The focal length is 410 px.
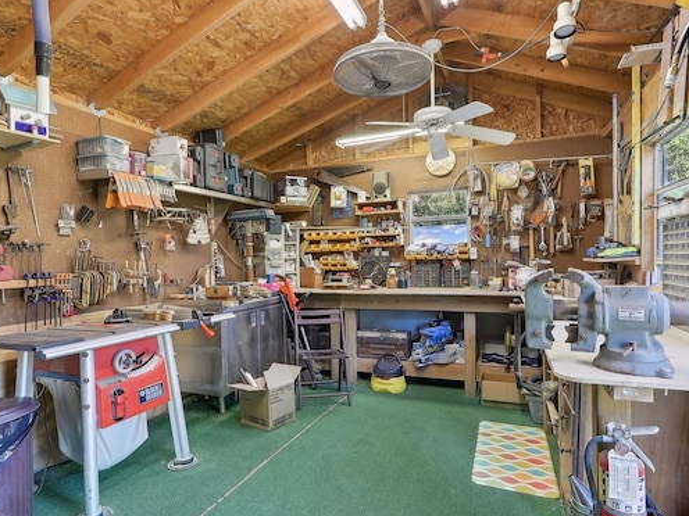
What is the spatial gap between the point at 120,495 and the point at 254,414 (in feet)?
3.79

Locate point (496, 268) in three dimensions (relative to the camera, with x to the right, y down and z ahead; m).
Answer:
(1.75, 0.13, 4.76)

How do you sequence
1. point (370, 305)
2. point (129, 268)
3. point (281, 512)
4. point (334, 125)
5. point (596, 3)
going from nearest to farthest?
point (281, 512)
point (596, 3)
point (129, 268)
point (370, 305)
point (334, 125)

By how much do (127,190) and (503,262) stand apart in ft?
12.8

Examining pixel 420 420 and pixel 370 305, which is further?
pixel 370 305

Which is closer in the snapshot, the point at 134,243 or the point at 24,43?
the point at 24,43

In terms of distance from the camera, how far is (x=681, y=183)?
2.81 metres

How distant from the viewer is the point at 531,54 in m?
3.97

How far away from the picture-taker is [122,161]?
3242 millimetres

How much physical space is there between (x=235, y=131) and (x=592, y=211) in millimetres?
3922

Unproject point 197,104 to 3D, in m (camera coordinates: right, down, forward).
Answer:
(-1.39, -1.44, 3.86)

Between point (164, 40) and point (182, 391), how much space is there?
3031mm

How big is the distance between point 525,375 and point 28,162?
4449 millimetres

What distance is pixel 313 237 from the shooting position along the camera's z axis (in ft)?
17.7

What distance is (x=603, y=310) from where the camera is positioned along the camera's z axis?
1.48 meters

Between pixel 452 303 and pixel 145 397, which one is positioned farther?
pixel 452 303

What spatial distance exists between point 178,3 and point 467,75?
3.33m

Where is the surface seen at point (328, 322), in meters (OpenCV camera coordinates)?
(-0.17, 0.68, 4.25)

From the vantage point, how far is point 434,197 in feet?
16.5

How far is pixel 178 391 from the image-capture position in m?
2.71

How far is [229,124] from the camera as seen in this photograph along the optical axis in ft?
15.1

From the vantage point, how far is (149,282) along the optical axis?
377 centimetres

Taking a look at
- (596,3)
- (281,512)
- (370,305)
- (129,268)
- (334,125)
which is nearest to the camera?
(281,512)
